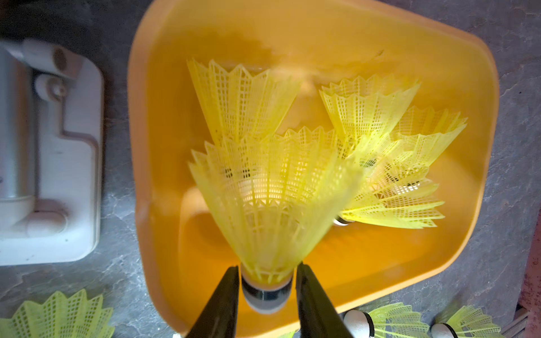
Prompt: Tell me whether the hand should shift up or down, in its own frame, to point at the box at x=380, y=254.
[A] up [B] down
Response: B

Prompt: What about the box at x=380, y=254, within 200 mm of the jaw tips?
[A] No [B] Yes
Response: B

